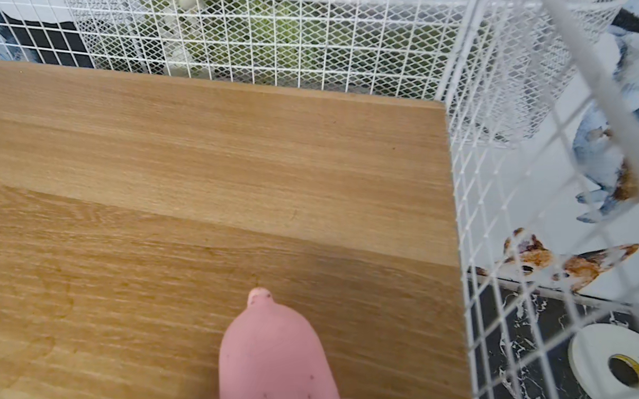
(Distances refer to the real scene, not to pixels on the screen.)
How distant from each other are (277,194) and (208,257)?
0.040 m

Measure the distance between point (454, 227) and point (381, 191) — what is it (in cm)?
3.1

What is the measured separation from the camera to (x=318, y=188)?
0.157 meters

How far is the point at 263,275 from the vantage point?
128 mm

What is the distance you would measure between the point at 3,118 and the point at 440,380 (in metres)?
0.241

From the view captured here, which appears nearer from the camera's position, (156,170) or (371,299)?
(371,299)

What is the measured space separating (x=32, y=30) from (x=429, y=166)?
0.550 meters

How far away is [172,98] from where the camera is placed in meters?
0.192

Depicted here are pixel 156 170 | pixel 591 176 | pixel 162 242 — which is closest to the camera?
pixel 162 242

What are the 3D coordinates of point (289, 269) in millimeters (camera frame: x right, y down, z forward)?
(-12, 24, 131)

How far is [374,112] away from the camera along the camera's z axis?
192mm

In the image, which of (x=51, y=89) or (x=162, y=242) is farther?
(x=51, y=89)

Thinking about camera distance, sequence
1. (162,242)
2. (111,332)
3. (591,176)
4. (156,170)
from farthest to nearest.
(591,176) → (156,170) → (162,242) → (111,332)

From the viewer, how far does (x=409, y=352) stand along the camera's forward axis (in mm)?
116

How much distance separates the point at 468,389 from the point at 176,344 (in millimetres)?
91

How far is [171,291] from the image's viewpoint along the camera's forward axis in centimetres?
12.1

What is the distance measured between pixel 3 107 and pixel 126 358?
6.81 inches

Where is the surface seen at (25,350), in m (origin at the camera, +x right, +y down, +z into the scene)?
(-0.100, 0.048, 0.103)

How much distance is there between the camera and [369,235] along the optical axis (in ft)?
0.471

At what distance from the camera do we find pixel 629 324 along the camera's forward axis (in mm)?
587

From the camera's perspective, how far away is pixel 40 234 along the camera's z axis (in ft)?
0.431

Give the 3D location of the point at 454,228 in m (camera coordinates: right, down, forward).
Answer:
(0.051, 0.011, 0.149)

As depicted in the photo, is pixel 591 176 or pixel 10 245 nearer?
pixel 10 245
